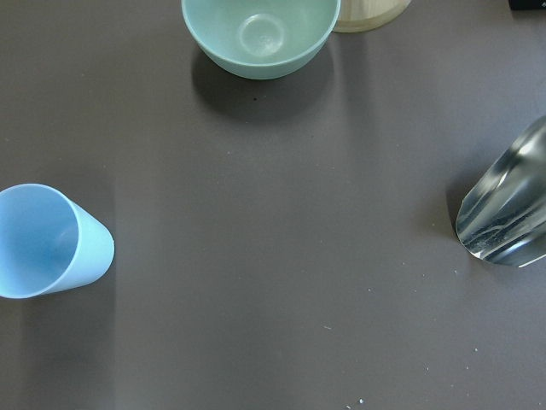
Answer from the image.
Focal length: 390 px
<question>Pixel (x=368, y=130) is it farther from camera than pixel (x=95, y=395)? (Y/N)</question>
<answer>Y.</answer>
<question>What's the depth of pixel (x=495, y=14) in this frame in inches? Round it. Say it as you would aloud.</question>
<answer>Fifteen inches.</answer>
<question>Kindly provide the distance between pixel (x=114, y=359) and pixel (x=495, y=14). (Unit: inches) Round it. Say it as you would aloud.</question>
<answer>Nineteen inches.</answer>
